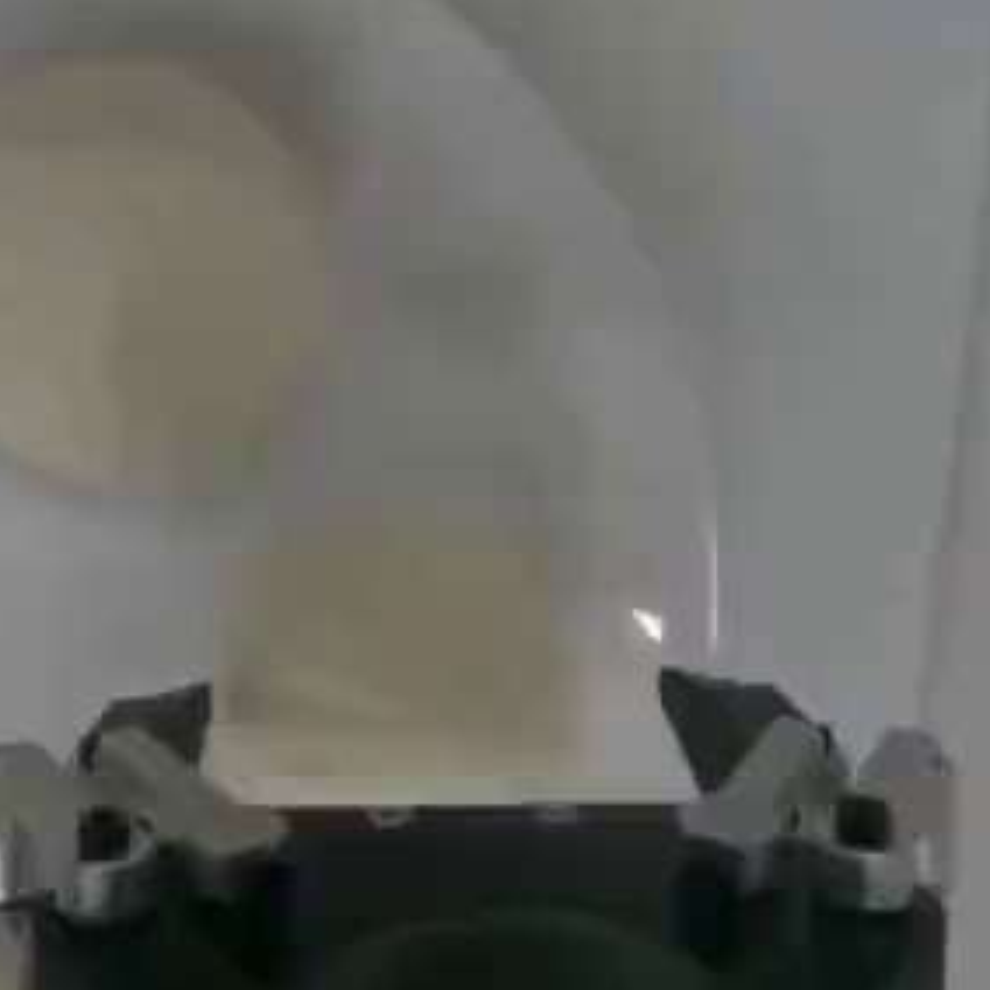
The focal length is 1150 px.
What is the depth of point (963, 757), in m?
0.33
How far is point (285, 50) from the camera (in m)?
0.23
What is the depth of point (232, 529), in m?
0.24
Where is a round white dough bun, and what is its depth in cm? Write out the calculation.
Position in the image: (120, 253)
Opposite edges: (22, 459), (221, 89)
Apparent span = sqrt((221 - 22)^2 + (459 - 89)^2) = 420 px
Actual span ≈ 8.2 cm
Depth = focal length * actual span / apparent span = 1150 * 8.2 / 420 = 22.5 cm
